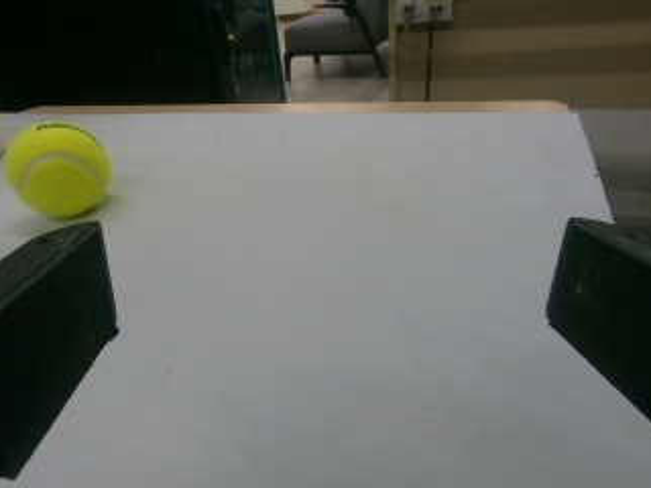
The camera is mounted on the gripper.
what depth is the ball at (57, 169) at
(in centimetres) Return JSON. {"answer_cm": 27.7}
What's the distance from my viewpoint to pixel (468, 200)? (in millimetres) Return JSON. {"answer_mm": 279}
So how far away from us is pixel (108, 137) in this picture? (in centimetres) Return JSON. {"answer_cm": 47.2}
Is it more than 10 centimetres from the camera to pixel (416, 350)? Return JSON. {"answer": true}
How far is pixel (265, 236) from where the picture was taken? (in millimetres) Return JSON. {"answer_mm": 264}
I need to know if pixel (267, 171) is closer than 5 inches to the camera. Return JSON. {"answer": false}
